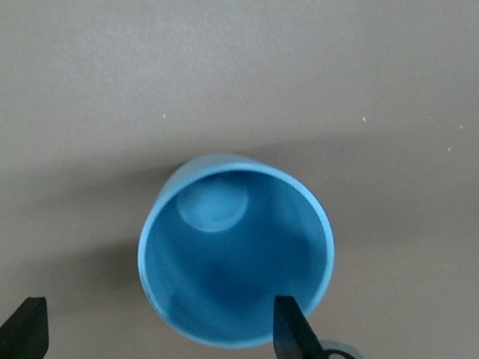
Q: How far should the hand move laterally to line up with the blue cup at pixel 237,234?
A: right 4.3 centimeters
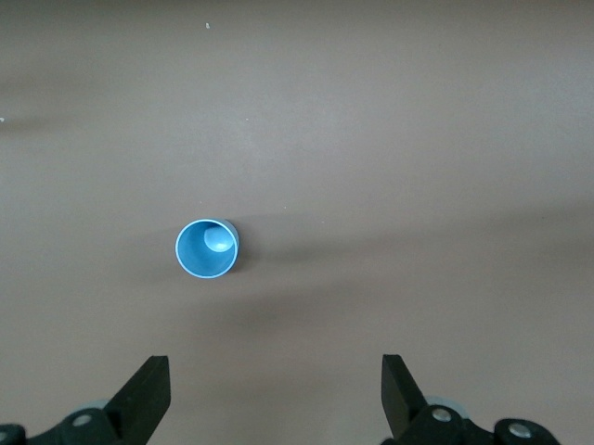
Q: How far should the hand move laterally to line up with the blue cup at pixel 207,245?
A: left 13.4 centimeters
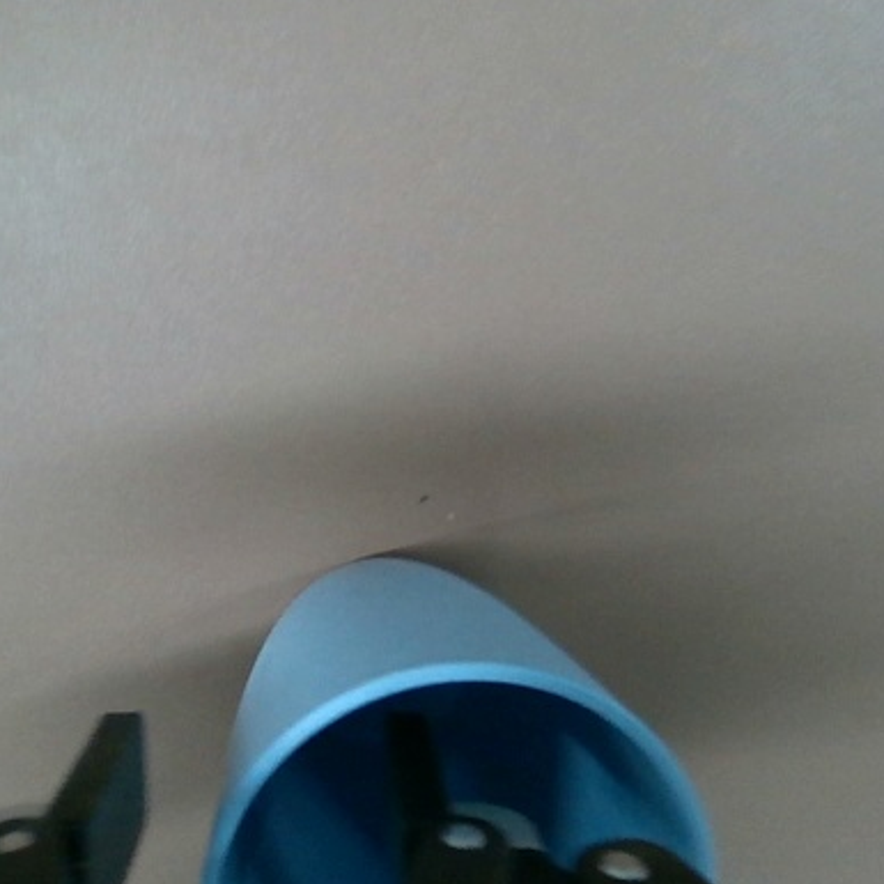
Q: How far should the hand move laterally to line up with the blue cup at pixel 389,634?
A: right 2.3 centimeters
